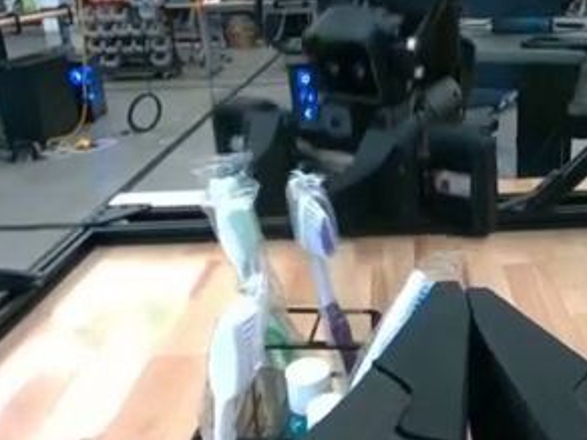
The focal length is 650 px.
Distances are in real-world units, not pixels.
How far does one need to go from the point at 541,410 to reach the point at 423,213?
0.322m

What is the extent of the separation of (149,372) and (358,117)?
0.286 m

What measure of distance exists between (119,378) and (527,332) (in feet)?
1.660

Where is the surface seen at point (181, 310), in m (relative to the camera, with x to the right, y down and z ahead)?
(-0.101, 0.085, 0.641)

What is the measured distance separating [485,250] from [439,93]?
0.322 m

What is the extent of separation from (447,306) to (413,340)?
0.048ft

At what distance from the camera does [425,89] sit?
0.411 m

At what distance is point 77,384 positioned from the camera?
54.8 centimetres

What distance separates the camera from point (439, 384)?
70 mm

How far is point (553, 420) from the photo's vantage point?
0.199 ft

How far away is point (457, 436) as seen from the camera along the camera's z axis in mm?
60

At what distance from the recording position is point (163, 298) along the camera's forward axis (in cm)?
66.7

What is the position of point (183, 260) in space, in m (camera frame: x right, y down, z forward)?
(-0.116, 0.044, 0.745)

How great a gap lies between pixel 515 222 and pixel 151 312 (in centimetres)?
40.4

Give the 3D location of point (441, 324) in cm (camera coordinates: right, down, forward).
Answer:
(2.0, 1.4, 8.7)

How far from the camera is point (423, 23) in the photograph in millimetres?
412

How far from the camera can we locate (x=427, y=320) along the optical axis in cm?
9.0

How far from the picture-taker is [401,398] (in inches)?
2.64
